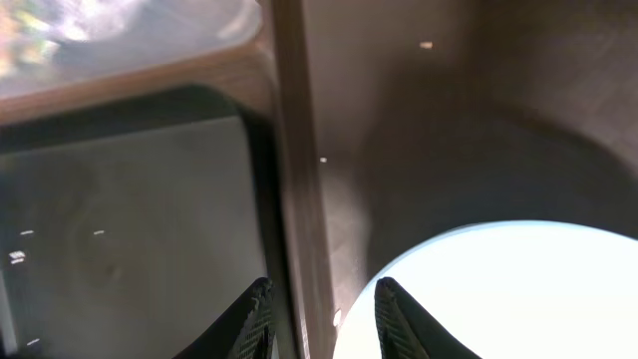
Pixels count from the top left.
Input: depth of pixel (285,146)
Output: 0.144 metres
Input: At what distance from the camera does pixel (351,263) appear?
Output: 0.152 metres
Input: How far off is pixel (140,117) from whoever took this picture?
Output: 0.179 metres
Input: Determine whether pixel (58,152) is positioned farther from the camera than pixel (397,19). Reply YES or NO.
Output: YES
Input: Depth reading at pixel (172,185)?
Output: 0.179 metres
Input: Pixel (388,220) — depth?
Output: 0.144 metres
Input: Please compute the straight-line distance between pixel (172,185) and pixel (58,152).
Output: 0.092 metres
